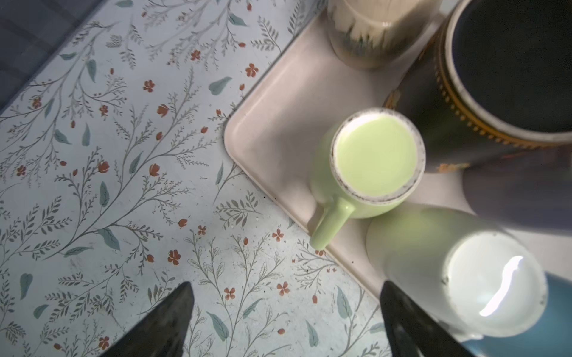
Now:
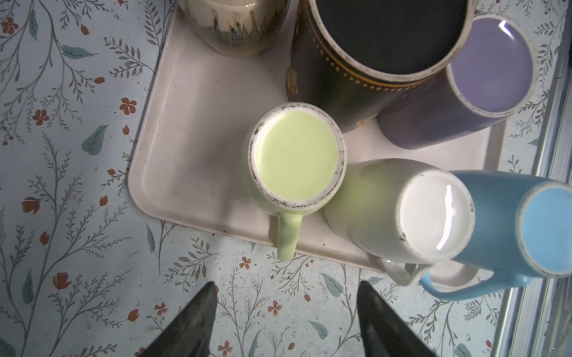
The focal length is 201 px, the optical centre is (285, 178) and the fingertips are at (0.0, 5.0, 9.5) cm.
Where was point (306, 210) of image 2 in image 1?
[361, 204]
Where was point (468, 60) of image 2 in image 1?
out of view
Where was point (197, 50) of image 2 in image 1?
[320, 48]
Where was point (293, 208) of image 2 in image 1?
[351, 195]
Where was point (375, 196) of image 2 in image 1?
[429, 235]
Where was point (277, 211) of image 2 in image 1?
[335, 192]
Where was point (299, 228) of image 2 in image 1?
[344, 220]
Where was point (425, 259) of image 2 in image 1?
[461, 317]
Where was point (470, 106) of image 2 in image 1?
out of view
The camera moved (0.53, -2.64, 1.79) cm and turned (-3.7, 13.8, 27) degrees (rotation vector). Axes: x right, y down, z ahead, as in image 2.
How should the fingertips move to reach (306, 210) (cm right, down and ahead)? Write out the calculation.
Match in image 1: (361, 204)
Lens distortion: small
With the camera's turn undone = (361, 204) rotated by (3.7, -13.8, -27) degrees = (311, 166)
Shift in y = 166 - 210 = -44 px
Pixels from centre = 166 - 178 = -12 px
Depth = (focal length * move down - pixels from centre * move ahead) / shift = (201 * (-2.64) - (-12) * 1.79) / (-44) = (-530.64 - (-21.48)) / (-44) = -509.16 / (-44) = 11.6 cm
Right of the camera = (x - centre x) * depth / focal length = (306 - 285) * 11.6 / 201 = 1.2 cm
Down from the camera = (y - centre y) * depth / focal length = (210 - 178) * 11.6 / 201 = 1.8 cm
Offset = (right, down, depth) - fingertips = (1.2, 1.8, 11.6) - (0.0, 5.0, 9.5) = (1.2, -3.2, 2.1) cm
Between the fingers? no
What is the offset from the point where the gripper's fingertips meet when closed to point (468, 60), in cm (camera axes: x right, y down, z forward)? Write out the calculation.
Match in image 1: out of view, so can't triangulate
Estimated depth ~ 14.6 cm
Right of the camera ~ 13.3 cm
Down from the camera ~ -8.1 cm
Offset = (right, down, depth) - fingertips = (13.3, -8.1, 14.6) - (0.0, 5.0, 9.5) = (13.3, -13.1, 5.1) cm
Between the fingers? no
